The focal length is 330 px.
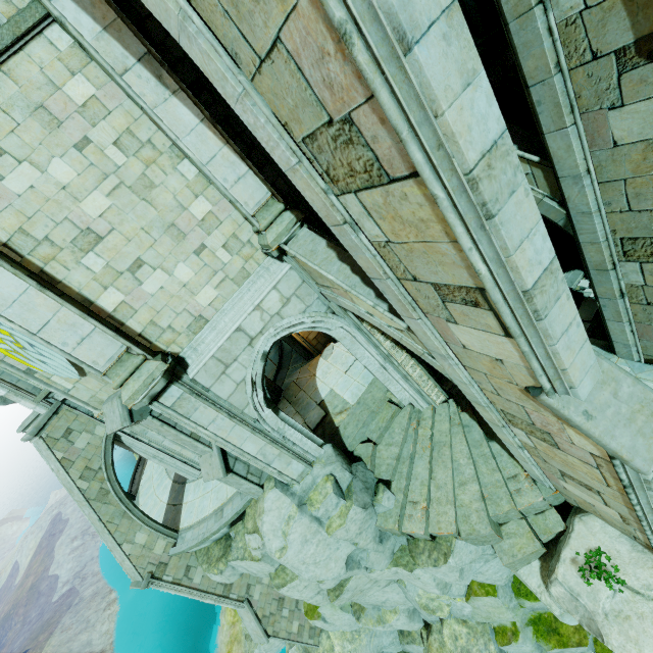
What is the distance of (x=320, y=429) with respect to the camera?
1190 centimetres

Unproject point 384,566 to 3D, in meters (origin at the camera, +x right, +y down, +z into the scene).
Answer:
(1.69, 7.05, 9.59)

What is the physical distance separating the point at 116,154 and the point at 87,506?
11.9 m

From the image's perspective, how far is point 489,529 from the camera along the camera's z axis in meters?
7.72

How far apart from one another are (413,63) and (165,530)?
16.2 m

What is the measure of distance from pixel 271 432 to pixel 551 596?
740cm

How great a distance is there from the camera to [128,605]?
3678cm

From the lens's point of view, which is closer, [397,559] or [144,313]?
[144,313]

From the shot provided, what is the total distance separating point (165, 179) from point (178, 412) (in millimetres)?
4666

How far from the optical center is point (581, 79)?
488 cm

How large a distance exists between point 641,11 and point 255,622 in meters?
20.9

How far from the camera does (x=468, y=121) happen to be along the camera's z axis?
7.20 feet

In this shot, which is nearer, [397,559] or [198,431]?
[198,431]

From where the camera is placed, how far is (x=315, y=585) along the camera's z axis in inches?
447

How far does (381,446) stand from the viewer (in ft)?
33.4

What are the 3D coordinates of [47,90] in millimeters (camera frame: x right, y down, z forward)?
(-4531, -3835, 5301)

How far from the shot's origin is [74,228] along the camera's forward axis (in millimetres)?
5844

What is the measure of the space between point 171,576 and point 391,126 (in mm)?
16373

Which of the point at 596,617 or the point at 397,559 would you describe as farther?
the point at 397,559

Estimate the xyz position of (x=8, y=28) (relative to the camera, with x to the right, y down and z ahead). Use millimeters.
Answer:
(-4753, -4463, 4883)

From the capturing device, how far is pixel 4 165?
17.3 feet

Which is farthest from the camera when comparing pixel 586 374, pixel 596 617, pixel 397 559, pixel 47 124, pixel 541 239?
pixel 397 559

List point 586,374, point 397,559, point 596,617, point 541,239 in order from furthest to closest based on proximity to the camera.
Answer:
point 397,559, point 596,617, point 586,374, point 541,239
